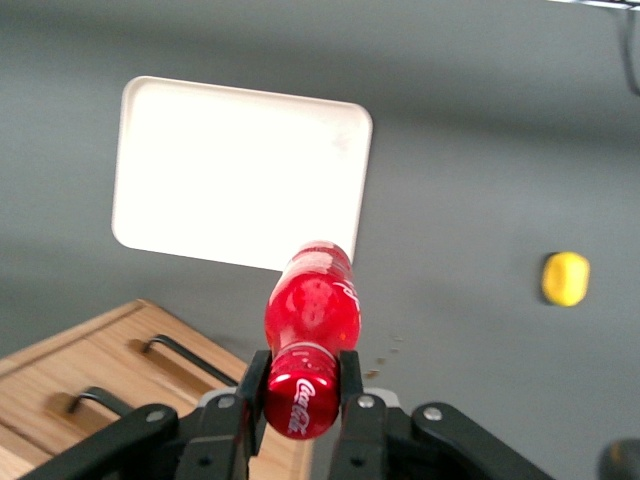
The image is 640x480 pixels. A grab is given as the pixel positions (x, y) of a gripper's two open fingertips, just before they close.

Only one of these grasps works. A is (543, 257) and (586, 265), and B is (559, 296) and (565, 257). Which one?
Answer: A

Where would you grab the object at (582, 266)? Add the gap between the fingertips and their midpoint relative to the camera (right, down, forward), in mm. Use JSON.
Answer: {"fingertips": [[556, 305], [568, 248]], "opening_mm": 90, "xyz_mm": [362, 56, 582]}

